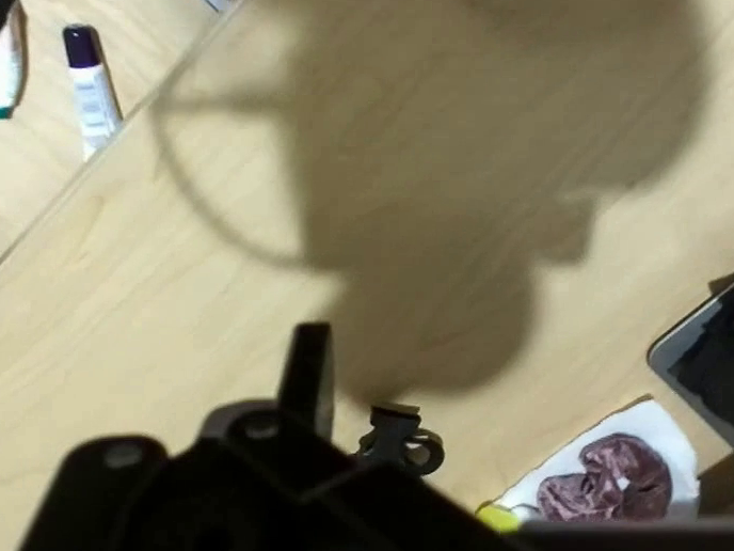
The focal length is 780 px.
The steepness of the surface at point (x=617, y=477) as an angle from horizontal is 20 degrees.
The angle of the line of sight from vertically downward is 32 degrees.
